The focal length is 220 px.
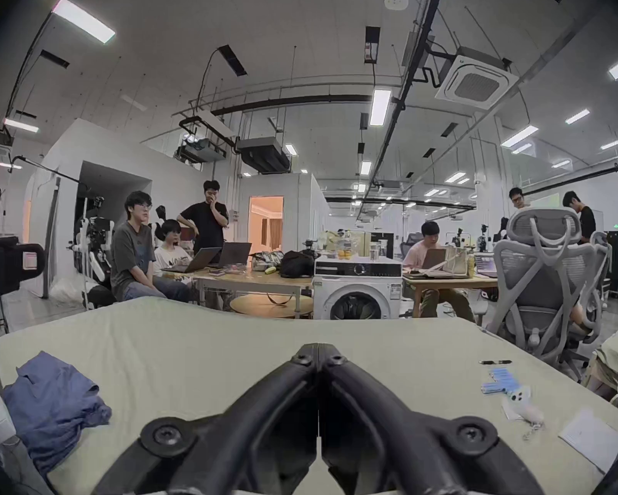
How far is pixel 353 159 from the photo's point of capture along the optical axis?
318.97 inches

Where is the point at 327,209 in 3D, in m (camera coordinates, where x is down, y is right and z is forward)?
(-1.442, 0.697, 8.131)

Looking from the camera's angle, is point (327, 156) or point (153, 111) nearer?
point (153, 111)

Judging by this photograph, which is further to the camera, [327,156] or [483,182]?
[327,156]

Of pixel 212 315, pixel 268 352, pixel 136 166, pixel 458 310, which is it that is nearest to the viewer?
pixel 268 352

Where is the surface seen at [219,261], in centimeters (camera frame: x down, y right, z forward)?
(10.2, -67.7, 156.8)

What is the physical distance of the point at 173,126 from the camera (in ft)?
16.291

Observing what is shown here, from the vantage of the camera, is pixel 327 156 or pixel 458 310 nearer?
pixel 458 310

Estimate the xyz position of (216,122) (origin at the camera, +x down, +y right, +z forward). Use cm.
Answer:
(-255.3, -189.9, 376.3)

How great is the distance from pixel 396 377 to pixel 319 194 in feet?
24.047

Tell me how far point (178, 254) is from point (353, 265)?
5.765 feet

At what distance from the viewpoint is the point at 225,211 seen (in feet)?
8.596

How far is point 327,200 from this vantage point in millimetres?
8172

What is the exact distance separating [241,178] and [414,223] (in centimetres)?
640.3

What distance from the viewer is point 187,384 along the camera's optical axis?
44.5cm

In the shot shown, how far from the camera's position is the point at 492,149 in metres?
4.535

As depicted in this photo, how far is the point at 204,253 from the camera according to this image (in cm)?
137.3

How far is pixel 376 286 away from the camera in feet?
4.437

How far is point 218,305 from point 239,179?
557.7 centimetres

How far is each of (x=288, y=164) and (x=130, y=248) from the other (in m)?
5.670

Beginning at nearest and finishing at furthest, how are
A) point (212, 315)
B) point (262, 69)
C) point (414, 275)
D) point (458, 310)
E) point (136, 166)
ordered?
point (212, 315), point (414, 275), point (458, 310), point (136, 166), point (262, 69)

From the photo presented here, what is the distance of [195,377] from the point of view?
1.600 ft

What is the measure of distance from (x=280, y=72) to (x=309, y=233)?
457.4cm
